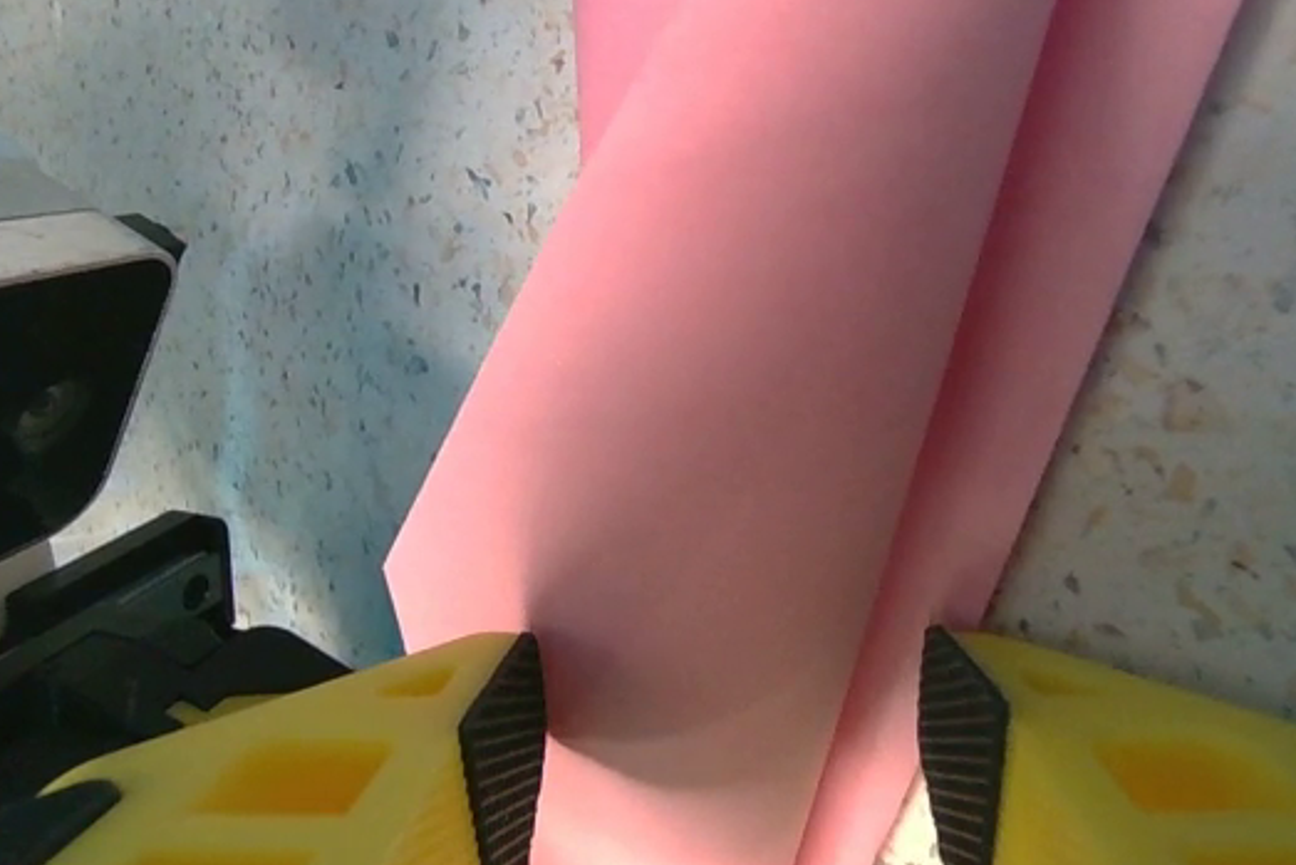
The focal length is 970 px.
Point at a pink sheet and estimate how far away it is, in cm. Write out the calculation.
Pixel: (675, 474)
Endpoints: (590, 162), (1081, 368)
Apparent size = √((1081 - 590)² + (368 - 162)²) = 532 px
True size ≈ 4.5 cm
Depth = focal length · true size / apparent size = 970 · 4.5 / 532 = 8.2 cm
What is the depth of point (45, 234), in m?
0.103
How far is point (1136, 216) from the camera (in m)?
0.079
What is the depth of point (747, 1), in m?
0.076
